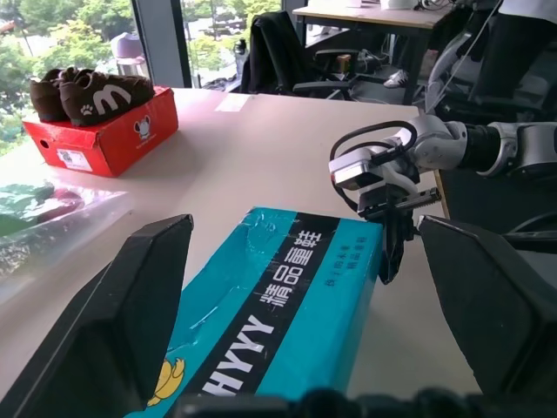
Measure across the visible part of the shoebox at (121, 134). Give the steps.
Physical span ≈ 21.0 cm
Opposite edges: (42, 153), (177, 122)
Apparent span = √((177 - 42)² + (153 - 122)²) = 139 px
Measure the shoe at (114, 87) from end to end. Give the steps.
Physical span ≈ 12.4 cm
Opposite edges: (64, 109), (142, 76)
Apparent span = √((142 - 64)² + (109 - 76)²) = 85 px
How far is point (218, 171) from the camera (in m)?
0.551
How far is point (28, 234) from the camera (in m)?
0.351
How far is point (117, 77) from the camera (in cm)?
49.0
